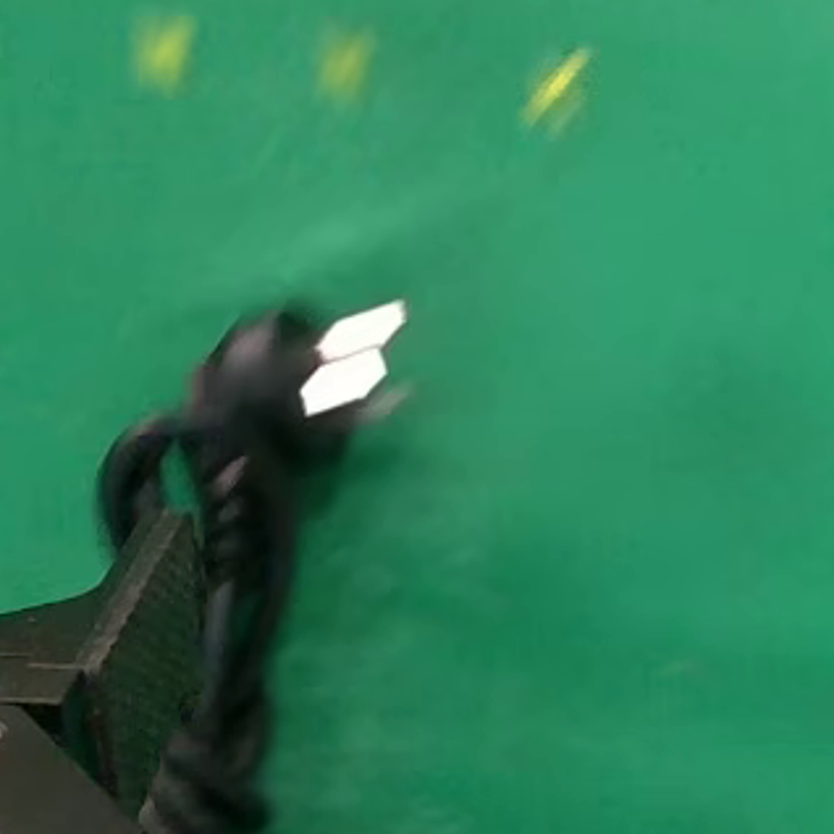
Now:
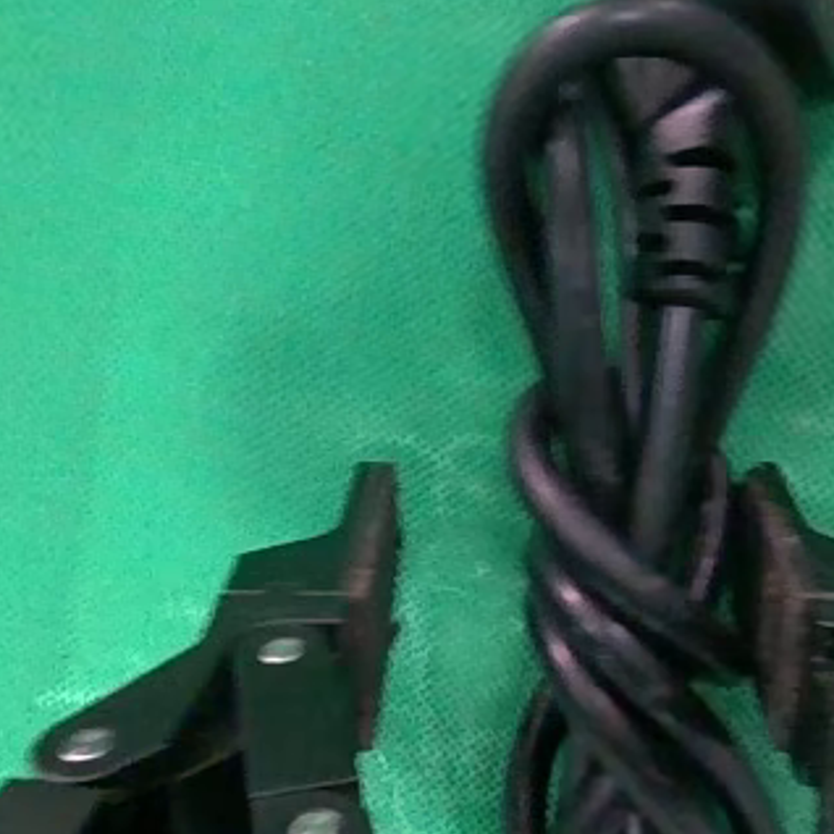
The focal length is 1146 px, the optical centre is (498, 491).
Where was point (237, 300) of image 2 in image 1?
out of view
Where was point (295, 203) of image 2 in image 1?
out of view
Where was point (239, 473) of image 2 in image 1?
out of view
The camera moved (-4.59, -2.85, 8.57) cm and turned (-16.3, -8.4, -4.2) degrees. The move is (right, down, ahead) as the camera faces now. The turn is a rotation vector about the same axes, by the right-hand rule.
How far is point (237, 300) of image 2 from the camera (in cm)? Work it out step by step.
In image 1: out of view, so can't triangulate
Estimated depth ≈ 15.9 cm
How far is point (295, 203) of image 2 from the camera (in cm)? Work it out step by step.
In image 1: out of view, so can't triangulate
Estimated depth ≈ 15.6 cm
